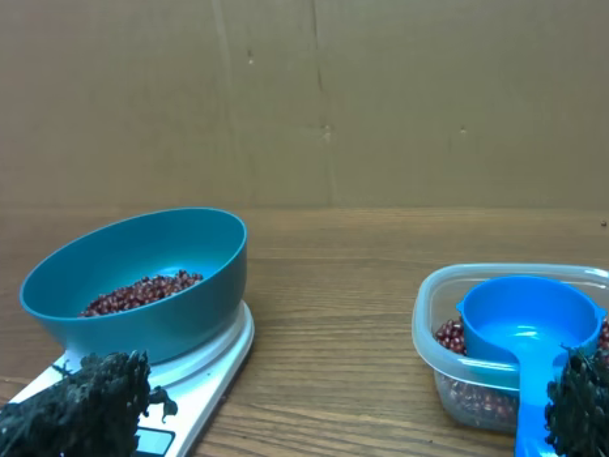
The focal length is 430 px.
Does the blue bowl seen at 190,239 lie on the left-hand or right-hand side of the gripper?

left

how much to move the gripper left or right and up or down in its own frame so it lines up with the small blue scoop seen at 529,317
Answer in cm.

13.1 cm to the right and 13.0 cm down

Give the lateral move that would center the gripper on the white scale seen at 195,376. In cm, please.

12.3 cm to the left

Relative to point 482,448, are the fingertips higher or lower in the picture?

higher

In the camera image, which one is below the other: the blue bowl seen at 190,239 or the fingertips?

the fingertips

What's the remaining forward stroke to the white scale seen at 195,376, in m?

approximately 0.169 m

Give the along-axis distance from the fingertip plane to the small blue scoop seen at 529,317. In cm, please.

approximately 19.1 cm

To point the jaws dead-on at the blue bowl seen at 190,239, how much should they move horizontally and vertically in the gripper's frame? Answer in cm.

16.4 cm to the left and 11.8 cm down

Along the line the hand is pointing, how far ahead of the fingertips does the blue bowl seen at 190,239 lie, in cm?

approximately 29.6 cm

